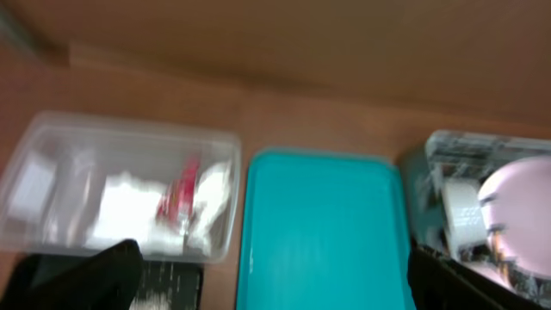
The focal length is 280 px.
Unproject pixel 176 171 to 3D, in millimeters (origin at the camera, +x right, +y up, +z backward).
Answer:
(-188, -29, -522)

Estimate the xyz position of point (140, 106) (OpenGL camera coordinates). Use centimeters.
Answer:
(-27.8, 10.2, -56.9)

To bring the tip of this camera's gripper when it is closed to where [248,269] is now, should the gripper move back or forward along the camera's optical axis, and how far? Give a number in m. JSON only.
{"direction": "forward", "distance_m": 0.378}

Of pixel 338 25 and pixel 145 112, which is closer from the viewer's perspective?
pixel 338 25

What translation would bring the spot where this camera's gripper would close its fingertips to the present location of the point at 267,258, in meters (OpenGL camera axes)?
(-0.016, -0.144, -0.389)

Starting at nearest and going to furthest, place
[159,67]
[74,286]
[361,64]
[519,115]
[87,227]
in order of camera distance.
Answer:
1. [74,286]
2. [87,227]
3. [361,64]
4. [159,67]
5. [519,115]

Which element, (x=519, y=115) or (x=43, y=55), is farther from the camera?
(x=519, y=115)

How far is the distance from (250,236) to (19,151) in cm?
44.2

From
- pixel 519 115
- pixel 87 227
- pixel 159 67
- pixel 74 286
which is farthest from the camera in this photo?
pixel 519 115

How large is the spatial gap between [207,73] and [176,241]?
362 mm

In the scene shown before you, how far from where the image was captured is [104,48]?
578 millimetres

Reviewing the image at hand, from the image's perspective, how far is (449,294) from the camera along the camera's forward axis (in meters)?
0.074

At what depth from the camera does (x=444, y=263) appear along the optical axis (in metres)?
0.077

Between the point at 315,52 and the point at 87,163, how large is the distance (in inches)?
18.57

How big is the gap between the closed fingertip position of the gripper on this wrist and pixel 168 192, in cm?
37.8

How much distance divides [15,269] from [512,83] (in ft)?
3.162

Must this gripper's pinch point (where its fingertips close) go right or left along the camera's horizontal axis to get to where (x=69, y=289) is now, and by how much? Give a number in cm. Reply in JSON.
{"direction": "left", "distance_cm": 4.6}

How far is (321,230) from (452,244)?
0.209 meters

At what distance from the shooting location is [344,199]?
0.545m

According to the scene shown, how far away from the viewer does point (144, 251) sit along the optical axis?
441 mm

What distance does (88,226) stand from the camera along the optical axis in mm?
463

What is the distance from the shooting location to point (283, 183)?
54.1 cm

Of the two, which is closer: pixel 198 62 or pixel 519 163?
pixel 519 163

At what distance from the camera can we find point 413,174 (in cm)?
53.6

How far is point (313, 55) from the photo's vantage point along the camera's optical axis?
545 mm

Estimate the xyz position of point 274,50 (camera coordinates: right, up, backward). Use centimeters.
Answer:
(-0.5, 20.5, -54.1)

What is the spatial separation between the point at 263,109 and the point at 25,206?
445 mm
